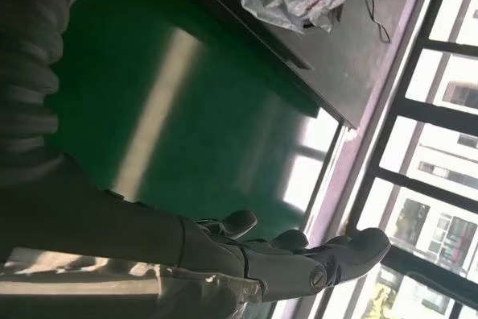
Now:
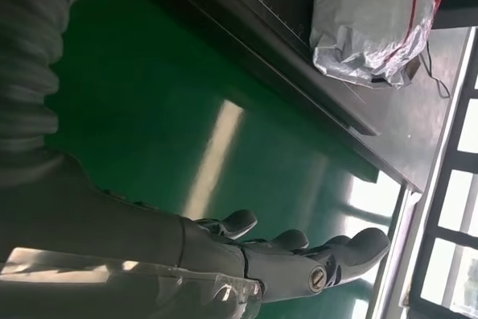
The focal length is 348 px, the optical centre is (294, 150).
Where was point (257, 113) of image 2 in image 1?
[205, 42]
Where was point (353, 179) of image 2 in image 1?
[294, 113]
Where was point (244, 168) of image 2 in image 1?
[189, 92]
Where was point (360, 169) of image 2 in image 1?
[301, 104]
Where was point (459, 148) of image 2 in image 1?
[407, 96]
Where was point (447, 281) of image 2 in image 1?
[382, 216]
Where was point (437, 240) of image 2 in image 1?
[376, 179]
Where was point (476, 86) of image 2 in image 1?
[431, 36]
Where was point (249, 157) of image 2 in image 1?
[195, 82]
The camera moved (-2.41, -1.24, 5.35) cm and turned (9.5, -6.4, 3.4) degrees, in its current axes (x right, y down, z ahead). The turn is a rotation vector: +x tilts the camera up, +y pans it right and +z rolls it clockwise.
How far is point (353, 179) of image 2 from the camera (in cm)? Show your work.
Same point in image 1: (294, 113)
Lens distortion: small
Corrected for the turn = (294, 113) rotated by (-9.5, 6.4, -3.4) degrees = (333, 170)
Disparity in x = 333 − 353 = -20 px
Pixels from centre = 333 − 294 = 39 px
Depth = (focal length × move right − pixels from centre × move ahead) ÷ disparity = (348 × (-2.41) − 39 × 5.35) ÷ (-20) = (-838.68 − 208.65) ÷ (-20) = -1047.33 ÷ (-20) = 52.4 cm
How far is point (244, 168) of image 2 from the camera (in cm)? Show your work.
Same point in image 1: (189, 92)
Lens distortion: small
Corrected for the turn = (189, 92) rotated by (-9.5, 6.4, -3.4) degrees = (230, 156)
Disparity in x = 230 − 244 = -14 px
Pixels from centre = 230 − 294 = -64 px
Depth = (focal length × move right − pixels from centre × move ahead) ÷ disparity = (348 × (-2.41) − (-64) × 5.35) ÷ (-14) = (-838.68 − (-342.4)) ÷ (-14) = -496.28 ÷ (-14) = 35.4 cm
